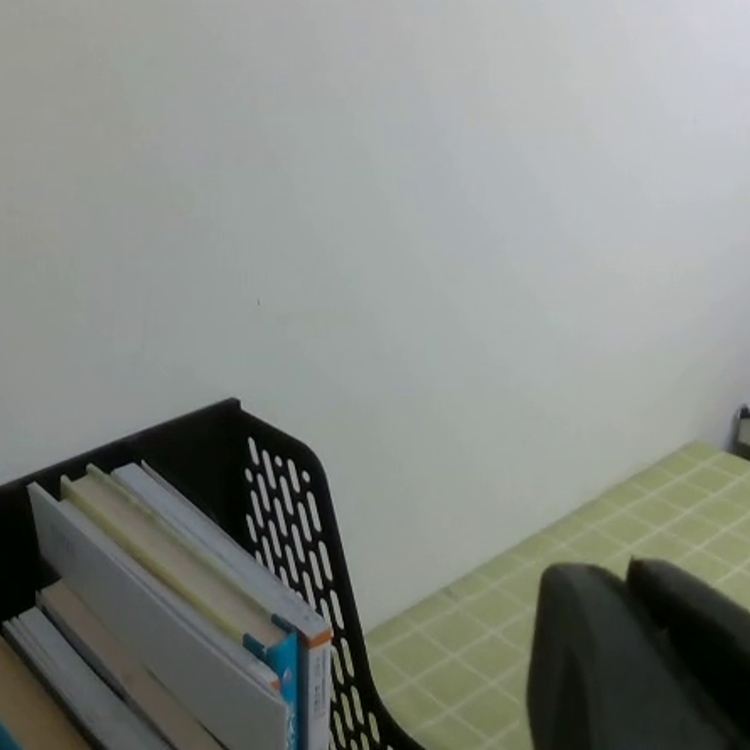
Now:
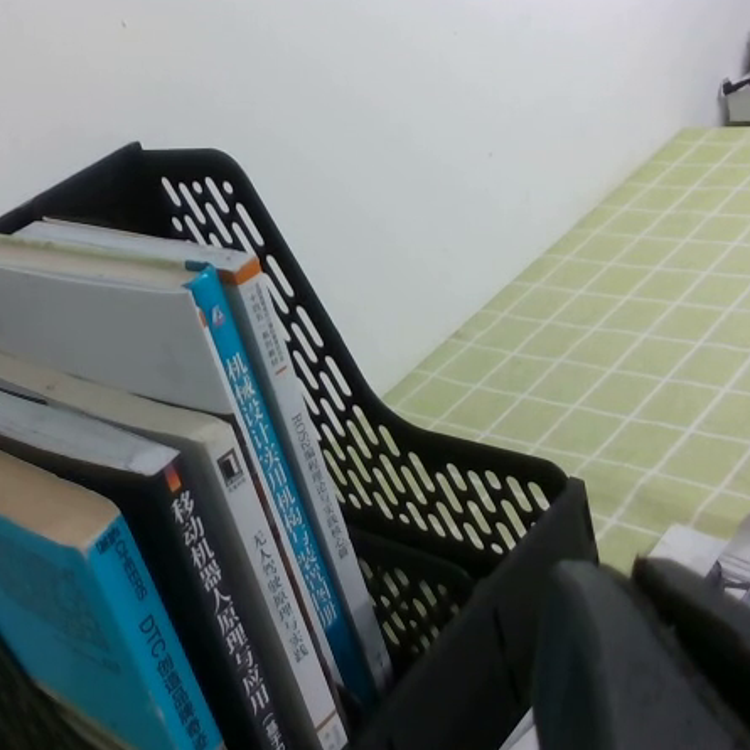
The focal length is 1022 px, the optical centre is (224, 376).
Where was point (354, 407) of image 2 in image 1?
[353, 687]
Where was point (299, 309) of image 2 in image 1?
[332, 592]
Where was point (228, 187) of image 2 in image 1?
[306, 476]
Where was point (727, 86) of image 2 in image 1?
[744, 411]
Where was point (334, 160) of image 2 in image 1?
[391, 431]
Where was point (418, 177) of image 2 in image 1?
[457, 454]
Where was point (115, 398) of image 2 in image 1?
[185, 722]
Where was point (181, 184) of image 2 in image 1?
[264, 451]
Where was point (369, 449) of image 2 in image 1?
[354, 724]
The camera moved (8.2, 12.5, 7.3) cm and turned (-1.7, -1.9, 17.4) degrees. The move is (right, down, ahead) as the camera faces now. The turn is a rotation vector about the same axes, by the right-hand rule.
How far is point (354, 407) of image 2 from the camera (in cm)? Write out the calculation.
Same point in image 1: (353, 687)
Lens distortion: small
With the camera's turn undone = (353, 687) rotated by (1.7, 1.9, -17.4) degrees = (469, 599)
Disparity in y = 599 − 407 = 192 px
Pixels from centre = 599 − 376 = 223 px
Depth = (focal length × move down − pixels from centre × move ahead) ÷ disparity = (1022 × 12.5 − 223 × 7.3) ÷ 192 = (12775 − 1627.9) ÷ 192 = 11147.1 ÷ 192 = 58.1 cm
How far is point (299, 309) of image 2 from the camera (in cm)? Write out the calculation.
Same point in image 1: (332, 592)
Lens distortion: small
With the camera's turn undone = (332, 592) rotated by (1.7, 1.9, -17.4) degrees = (420, 515)
Disparity in y = 515 − 309 = 206 px
Pixels from centre = 515 − 376 = 139 px
Depth = (focal length × move down − pixels from centre × move ahead) ÷ disparity = (1022 × 12.5 − 139 × 7.3) ÷ 206 = (12775 − 1014.7) ÷ 206 = 11760.3 ÷ 206 = 57.1 cm
